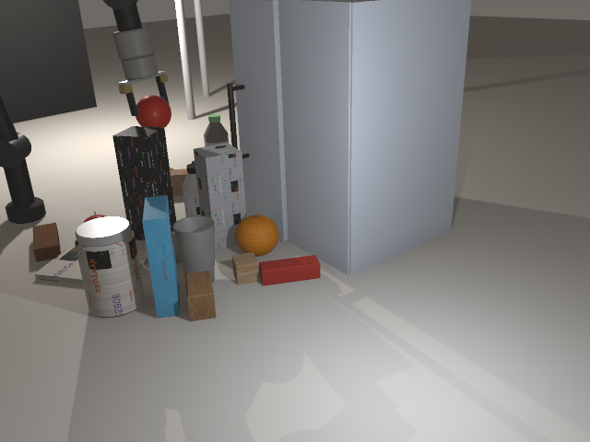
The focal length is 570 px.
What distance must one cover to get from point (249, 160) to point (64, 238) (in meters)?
0.41

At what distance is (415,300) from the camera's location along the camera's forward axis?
916 mm

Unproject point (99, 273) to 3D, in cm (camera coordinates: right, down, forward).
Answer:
(-29.4, 8.0, 86.1)

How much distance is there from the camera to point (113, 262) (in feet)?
2.82

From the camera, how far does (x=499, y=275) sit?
979 millimetres

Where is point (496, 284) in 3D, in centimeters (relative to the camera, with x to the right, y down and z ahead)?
(33.6, 10.5, 95.5)

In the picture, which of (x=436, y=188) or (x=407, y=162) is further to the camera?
(x=436, y=188)

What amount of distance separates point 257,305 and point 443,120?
465 mm

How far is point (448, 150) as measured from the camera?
105.7 cm

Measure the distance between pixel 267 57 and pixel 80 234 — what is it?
0.43 m

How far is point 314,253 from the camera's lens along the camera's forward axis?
1063 millimetres

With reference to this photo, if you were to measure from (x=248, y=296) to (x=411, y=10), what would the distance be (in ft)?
1.72

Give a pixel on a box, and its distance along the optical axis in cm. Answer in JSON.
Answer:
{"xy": [161, 256], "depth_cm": 85.3}

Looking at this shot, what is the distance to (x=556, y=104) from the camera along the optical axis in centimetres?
208.1

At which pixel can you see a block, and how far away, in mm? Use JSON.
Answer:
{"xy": [245, 268], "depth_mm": 970}

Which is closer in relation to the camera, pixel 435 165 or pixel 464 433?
pixel 464 433

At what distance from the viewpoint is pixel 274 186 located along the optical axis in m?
1.09

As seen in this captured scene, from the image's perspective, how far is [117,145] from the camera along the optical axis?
1.07m

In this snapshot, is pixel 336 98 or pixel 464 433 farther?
pixel 336 98
